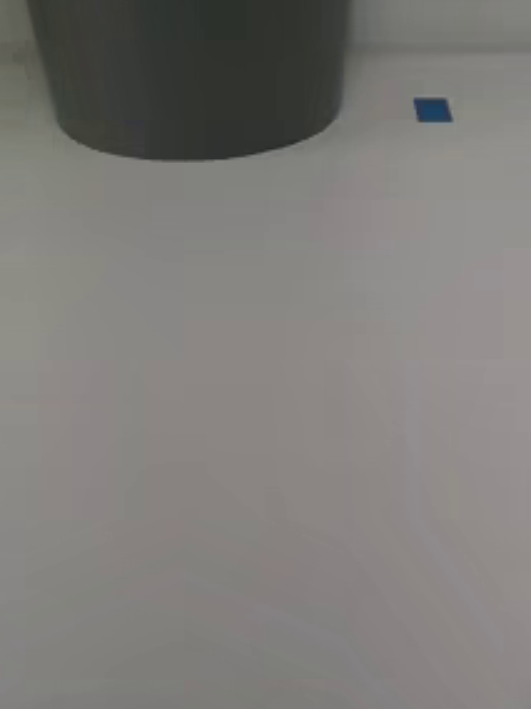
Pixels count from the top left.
- viewer distance to the spot at (x=56, y=358): 34.0 centimetres
- deeper object, the spot at (x=165, y=295) vs the spot at (x=494, y=163): The spot at (x=494, y=163)
- the spot at (x=193, y=690) depth (from camera): 22.4 centimetres
- less depth (the spot at (x=31, y=98) vs the spot at (x=123, y=483)): The spot at (x=123, y=483)
